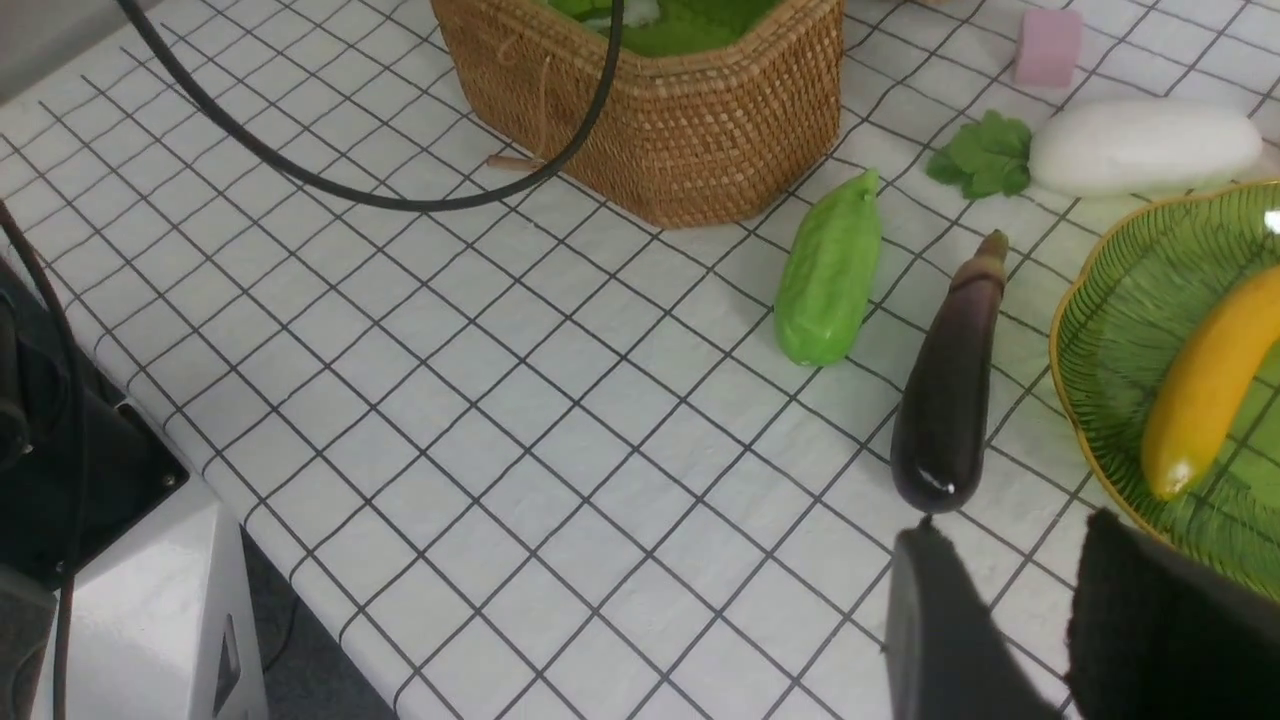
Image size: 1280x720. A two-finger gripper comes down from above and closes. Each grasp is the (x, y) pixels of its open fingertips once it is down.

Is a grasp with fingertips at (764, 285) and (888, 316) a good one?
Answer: Yes

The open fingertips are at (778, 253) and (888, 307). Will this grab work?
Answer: Yes

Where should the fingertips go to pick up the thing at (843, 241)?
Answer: [[775, 262], [894, 283]]

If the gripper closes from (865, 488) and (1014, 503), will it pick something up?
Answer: No

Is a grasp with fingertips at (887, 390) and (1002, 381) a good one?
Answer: Yes

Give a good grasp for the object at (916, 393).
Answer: [[895, 365], [1007, 382]]

